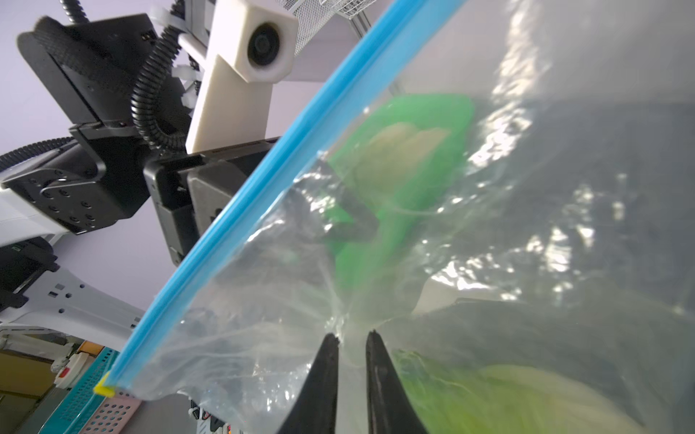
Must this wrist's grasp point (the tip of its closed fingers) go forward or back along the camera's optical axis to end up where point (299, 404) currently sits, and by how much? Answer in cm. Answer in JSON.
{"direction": "back", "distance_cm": 3.2}

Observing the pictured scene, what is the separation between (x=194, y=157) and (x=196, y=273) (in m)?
0.060

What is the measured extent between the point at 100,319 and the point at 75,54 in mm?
419

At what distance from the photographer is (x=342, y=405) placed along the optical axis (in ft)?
0.394

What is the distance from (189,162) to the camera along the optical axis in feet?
0.411

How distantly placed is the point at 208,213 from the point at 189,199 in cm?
2.5

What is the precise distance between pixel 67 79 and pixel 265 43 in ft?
0.397

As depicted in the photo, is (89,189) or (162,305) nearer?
(162,305)

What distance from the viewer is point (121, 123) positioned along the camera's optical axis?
0.483ft

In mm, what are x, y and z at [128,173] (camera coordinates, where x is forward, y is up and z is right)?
(171, 25, -155)

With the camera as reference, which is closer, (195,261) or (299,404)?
(299,404)

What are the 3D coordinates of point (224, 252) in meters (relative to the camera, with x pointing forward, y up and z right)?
(0.095, -0.015, -0.049)

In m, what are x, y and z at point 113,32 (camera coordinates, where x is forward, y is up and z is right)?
(0.135, 0.093, -0.131)

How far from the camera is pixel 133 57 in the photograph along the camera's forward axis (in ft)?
0.470

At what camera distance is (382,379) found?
7.2 cm

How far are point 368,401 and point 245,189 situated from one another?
7.8 centimetres

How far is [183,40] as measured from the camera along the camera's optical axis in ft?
0.397

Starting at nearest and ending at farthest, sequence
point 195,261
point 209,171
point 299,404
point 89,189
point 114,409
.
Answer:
1. point 299,404
2. point 195,261
3. point 209,171
4. point 89,189
5. point 114,409

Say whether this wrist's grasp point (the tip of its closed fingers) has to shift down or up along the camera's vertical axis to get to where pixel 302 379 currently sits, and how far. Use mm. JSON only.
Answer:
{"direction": "down", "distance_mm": 39}

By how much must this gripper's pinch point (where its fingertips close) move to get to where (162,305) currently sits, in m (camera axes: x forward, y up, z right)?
(0.007, 0.014, -0.079)

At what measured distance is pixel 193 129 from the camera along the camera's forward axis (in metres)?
0.120

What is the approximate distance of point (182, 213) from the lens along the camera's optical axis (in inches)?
4.84

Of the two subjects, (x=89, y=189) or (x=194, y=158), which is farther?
(x=89, y=189)

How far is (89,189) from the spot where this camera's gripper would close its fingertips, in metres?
0.197

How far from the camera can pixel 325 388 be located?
0.070 m

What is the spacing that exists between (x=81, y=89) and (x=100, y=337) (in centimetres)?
41.4

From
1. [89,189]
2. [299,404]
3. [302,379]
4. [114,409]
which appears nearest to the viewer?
[299,404]
